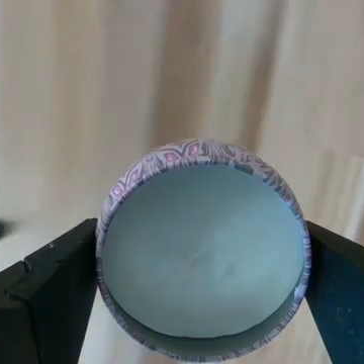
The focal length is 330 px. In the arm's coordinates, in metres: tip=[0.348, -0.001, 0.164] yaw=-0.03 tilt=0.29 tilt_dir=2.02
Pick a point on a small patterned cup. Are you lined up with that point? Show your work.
Small patterned cup: at (202, 247)
Going straight down, the gripper lands at: (198, 242)
Gap right in the picture ≈ 0.002 m
Gap up in the picture ≈ 0.003 m
Picture right, in the arm's axes = (cos(yaw), sin(yaw)) = (cos(-0.03), sin(-0.03)) = (1.000, -0.030)
Picture up, in the arm's axes = (-sin(yaw), cos(yaw)) = (0.030, 1.000)
Move = gap right × picture right + gap up × picture up = 0.002 × (1.000, -0.030) + 0.003 × (0.030, 1.000) = (0.002, 0.003) m
Goal = tip + move = (0.348, -0.001) + (0.002, 0.003) = (0.350, 0.002) m
Distance to move = √(0.002² + 0.003²) = 0.004 m
Lined up (within 0.02 m)? 0.004 < 0.02, so yes
